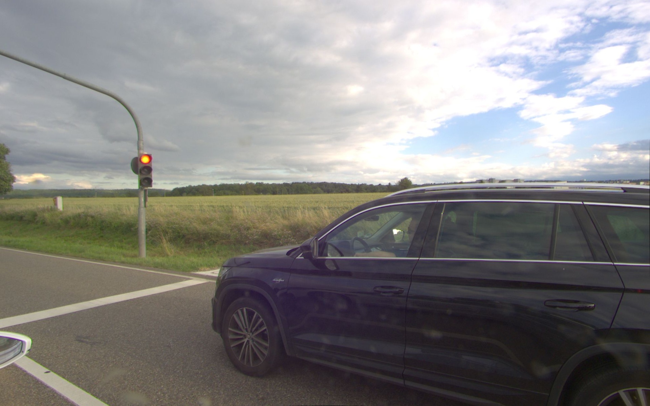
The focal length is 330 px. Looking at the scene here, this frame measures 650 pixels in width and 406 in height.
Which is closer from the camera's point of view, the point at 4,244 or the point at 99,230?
the point at 4,244

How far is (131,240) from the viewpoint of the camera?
54.3 ft

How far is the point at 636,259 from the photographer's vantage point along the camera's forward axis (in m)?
1.65

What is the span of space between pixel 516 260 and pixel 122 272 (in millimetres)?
8742

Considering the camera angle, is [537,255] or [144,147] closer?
[537,255]

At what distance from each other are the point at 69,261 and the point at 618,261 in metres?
12.8

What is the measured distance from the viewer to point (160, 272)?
821 centimetres

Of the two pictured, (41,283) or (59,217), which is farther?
(59,217)

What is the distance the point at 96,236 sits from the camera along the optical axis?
1885 centimetres

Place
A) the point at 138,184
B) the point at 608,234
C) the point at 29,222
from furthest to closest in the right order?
the point at 29,222
the point at 138,184
the point at 608,234

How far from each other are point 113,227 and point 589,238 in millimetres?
21808

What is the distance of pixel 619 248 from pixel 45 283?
367 inches

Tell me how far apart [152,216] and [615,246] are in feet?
61.9

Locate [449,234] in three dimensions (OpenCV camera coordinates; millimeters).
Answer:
(881, 175, 2366)

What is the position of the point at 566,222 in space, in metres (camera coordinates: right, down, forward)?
(1.47, 0.08, 2.02)

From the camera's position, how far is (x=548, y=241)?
216cm

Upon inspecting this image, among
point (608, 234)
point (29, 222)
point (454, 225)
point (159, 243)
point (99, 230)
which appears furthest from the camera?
point (29, 222)

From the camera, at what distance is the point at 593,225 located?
1.91 m

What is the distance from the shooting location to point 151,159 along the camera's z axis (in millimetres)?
11409

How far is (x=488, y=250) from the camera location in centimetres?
227

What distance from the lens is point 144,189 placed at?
11562mm

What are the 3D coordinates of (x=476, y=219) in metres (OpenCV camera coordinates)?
(1.03, 0.07, 2.26)

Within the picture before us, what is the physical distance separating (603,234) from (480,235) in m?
0.67
